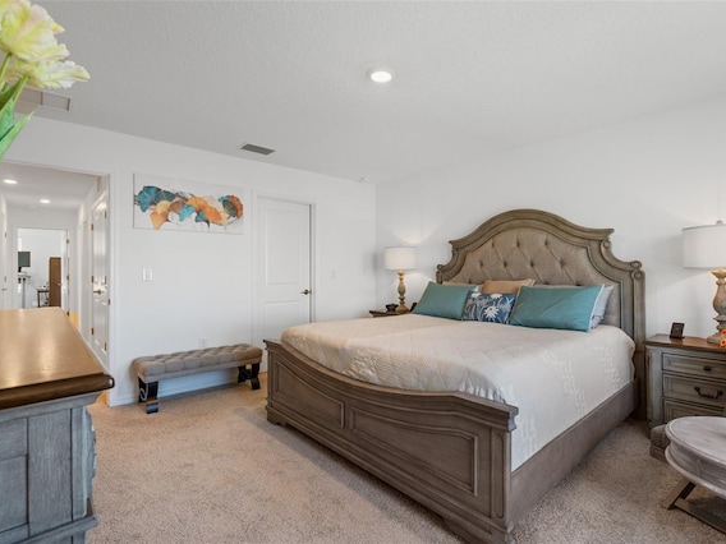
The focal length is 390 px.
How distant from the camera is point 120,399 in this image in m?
3.56

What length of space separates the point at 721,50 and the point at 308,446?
11.2ft

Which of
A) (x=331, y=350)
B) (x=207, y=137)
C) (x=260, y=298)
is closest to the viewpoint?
(x=331, y=350)

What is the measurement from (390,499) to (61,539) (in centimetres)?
165

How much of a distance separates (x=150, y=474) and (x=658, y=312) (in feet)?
12.1

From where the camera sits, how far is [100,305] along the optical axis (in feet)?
13.9

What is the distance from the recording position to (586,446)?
2.16m

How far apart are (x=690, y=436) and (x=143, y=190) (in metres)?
4.27

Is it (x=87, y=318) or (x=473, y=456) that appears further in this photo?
(x=87, y=318)

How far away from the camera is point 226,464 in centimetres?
240

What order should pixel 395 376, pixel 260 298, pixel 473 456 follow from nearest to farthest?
1. pixel 473 456
2. pixel 395 376
3. pixel 260 298

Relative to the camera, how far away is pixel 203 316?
13.2 feet

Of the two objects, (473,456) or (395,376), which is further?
(395,376)

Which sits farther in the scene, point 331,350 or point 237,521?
point 331,350

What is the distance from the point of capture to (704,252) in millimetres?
2419

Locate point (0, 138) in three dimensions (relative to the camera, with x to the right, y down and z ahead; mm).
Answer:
(-503, -186, 566)

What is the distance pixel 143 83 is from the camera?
2636mm

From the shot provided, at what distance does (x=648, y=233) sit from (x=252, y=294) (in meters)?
3.79

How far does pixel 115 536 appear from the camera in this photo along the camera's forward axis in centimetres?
178

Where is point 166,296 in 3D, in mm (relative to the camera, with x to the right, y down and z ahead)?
(-1869, 237, 3819)

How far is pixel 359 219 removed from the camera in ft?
17.5

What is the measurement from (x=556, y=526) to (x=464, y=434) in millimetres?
628

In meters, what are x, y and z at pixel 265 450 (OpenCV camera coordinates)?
(-0.63, 1.16, 2.56)
